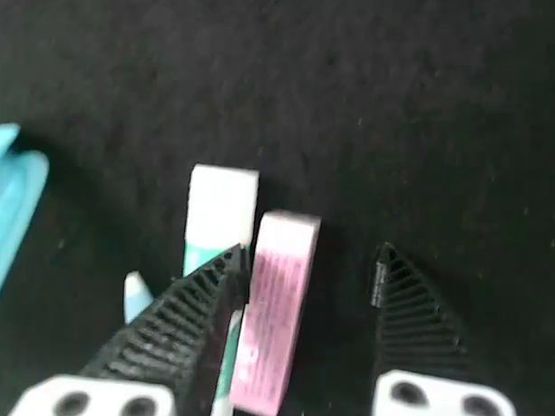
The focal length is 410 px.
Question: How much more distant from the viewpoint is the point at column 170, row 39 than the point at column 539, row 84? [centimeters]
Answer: Approximately 2.5 cm.

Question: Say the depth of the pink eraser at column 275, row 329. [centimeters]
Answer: Around 12.7 cm.

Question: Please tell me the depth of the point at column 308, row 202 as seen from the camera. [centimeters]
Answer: The depth is 13.4 cm.

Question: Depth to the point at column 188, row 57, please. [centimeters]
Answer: The depth is 13.8 cm.

